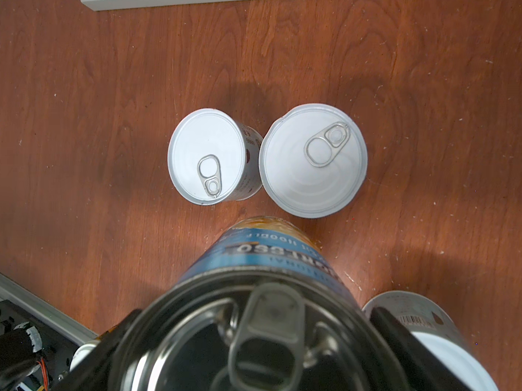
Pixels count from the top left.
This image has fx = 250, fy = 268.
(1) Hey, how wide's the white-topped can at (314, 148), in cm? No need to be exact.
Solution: My estimate is 7 cm.
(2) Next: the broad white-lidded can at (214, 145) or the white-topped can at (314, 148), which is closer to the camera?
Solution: Going with the white-topped can.
